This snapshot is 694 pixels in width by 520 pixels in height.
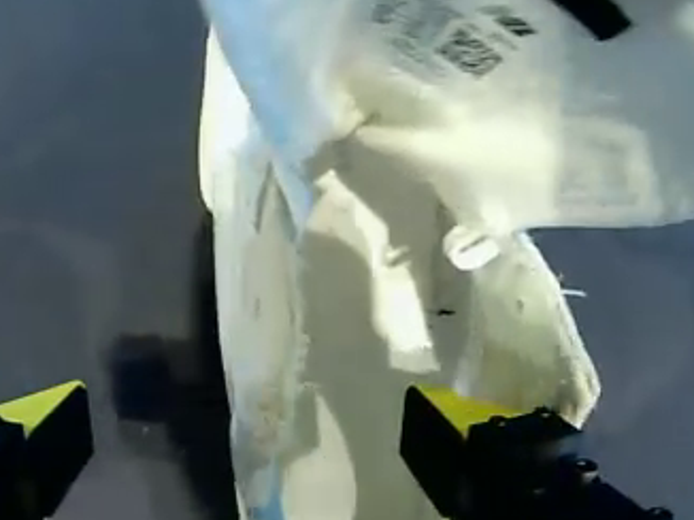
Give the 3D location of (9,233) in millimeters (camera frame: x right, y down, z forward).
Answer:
(-156, -10, 168)

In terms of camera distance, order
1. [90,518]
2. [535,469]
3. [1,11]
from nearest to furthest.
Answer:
[535,469]
[90,518]
[1,11]

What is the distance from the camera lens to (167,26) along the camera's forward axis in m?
0.192

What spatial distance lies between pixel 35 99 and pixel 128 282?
4.39 inches

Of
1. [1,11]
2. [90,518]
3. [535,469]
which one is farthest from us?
[1,11]

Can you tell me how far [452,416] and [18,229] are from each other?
0.196 metres

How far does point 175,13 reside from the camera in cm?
19.3

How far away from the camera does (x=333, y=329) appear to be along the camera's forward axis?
6.88 inches

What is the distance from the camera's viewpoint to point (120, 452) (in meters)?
0.165

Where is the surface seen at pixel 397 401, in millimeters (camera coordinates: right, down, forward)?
(21, 56, 172)

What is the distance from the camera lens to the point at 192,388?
174 mm

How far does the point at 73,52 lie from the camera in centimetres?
18.3

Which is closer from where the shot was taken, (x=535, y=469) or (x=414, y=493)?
(x=535, y=469)

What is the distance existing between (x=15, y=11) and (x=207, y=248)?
0.191 metres

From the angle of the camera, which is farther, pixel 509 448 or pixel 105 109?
pixel 105 109

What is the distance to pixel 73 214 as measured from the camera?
17.4 cm

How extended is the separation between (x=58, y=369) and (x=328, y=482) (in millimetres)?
127

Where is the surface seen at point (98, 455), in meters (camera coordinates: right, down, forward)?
(-0.103, 0.090, 0.163)

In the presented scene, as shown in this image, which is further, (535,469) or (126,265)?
(126,265)

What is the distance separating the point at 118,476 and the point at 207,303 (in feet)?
0.294

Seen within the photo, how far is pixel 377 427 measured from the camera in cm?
17.2

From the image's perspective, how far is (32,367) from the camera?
16.3cm

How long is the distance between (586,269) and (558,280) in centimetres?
1.9
